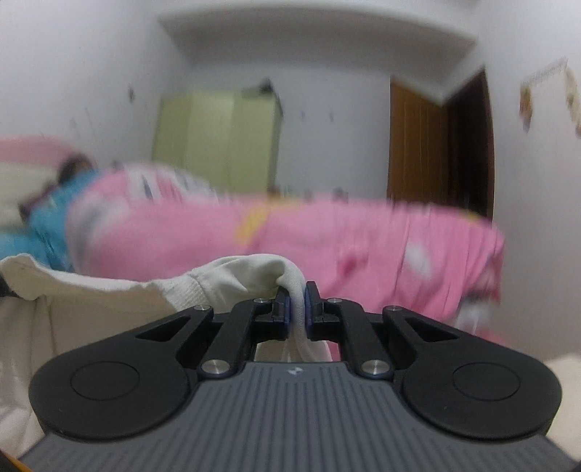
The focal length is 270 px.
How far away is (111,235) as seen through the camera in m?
0.328

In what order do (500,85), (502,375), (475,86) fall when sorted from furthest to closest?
(475,86)
(500,85)
(502,375)

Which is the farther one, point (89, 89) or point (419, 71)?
point (419, 71)

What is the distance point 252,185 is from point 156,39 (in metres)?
1.708

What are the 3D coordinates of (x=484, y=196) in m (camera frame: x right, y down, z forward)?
(1.360, -0.224, 1.610)

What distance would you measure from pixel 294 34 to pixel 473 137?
204.4 cm

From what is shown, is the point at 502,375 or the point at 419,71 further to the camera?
the point at 419,71

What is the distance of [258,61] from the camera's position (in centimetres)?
241.7

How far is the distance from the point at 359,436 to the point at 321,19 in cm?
270.7

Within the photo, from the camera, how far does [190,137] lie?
216.7cm

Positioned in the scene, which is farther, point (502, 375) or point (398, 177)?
point (398, 177)

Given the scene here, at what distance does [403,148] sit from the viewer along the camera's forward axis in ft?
6.847

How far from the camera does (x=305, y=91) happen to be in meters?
2.424

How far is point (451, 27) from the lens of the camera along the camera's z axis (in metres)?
1.496

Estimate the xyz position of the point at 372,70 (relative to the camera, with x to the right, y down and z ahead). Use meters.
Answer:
(0.763, -1.588, 2.337)

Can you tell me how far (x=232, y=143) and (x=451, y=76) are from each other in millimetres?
2186

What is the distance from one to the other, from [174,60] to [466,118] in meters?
2.816

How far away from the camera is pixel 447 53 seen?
6.553 feet

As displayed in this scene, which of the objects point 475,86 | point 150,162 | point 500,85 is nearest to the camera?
point 500,85

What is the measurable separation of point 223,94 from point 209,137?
0.412 metres

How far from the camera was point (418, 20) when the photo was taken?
1571 mm

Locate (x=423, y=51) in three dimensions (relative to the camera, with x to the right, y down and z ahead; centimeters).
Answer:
(136.5, -190.4, 223.0)

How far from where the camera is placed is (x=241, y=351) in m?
0.066
